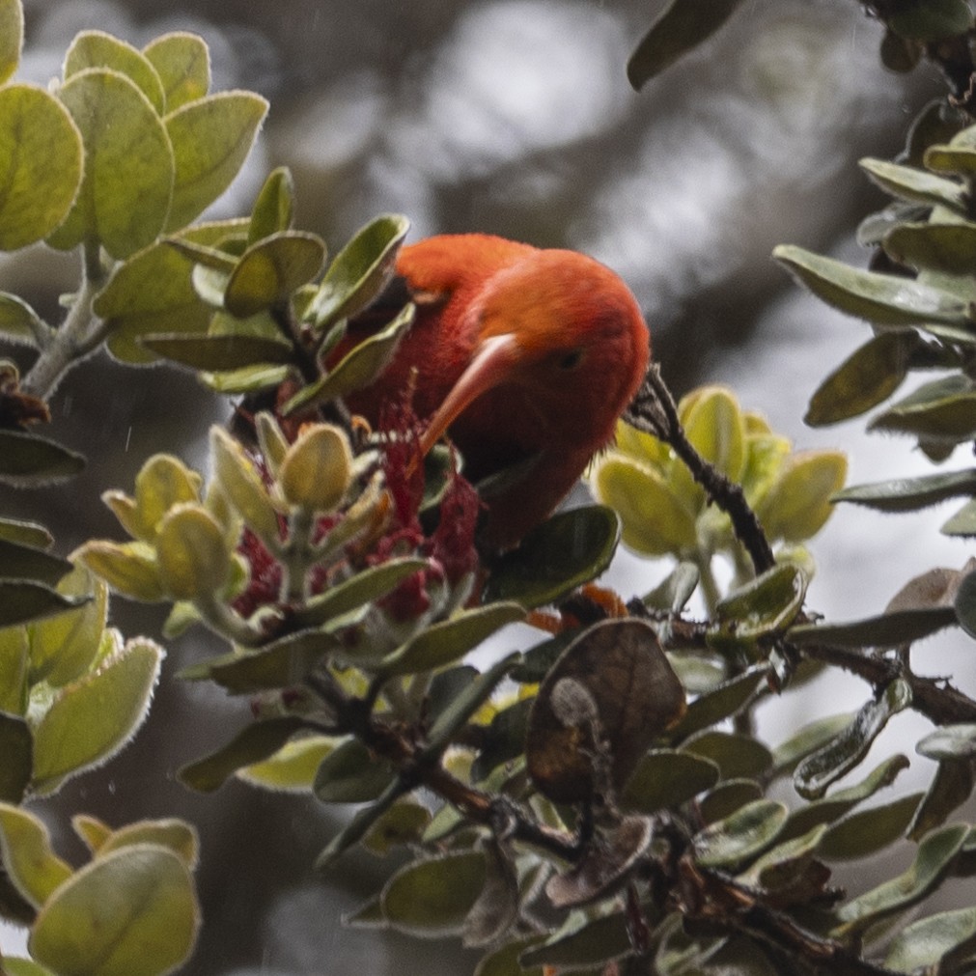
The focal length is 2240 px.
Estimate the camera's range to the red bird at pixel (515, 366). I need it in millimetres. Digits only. 345
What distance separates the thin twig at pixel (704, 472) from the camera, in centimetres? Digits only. 30.8
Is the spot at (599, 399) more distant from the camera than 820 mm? No
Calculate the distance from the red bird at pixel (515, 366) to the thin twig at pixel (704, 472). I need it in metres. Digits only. 0.048
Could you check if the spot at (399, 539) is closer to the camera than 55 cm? Yes
